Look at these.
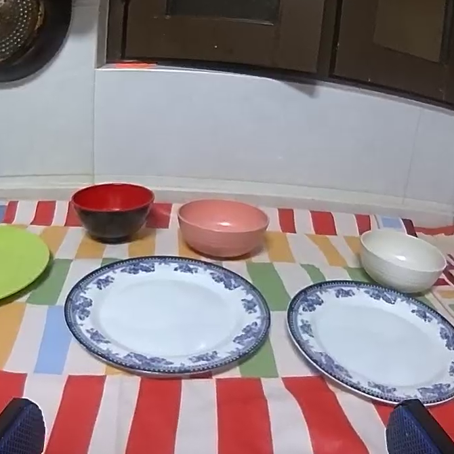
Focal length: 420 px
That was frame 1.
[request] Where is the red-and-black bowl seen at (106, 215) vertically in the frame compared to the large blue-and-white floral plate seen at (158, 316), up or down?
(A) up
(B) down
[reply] (A) up
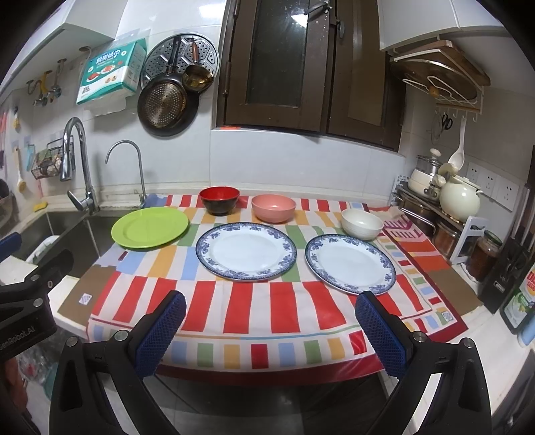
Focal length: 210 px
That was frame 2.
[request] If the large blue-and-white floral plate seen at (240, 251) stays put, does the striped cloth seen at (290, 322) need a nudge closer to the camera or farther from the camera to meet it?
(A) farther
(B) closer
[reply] (A) farther
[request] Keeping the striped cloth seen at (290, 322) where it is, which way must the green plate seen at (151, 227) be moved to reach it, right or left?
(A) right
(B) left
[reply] (A) right
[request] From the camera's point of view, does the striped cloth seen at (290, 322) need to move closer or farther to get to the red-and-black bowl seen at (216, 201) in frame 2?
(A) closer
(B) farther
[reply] (B) farther
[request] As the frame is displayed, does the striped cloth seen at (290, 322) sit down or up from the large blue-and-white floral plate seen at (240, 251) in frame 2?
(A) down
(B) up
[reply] (A) down
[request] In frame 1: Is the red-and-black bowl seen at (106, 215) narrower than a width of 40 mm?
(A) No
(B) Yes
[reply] (A) No
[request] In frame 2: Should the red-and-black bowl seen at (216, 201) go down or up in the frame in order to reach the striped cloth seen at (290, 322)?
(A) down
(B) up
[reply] (A) down
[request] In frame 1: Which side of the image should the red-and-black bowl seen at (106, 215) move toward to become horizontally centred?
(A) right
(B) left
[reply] (A) right
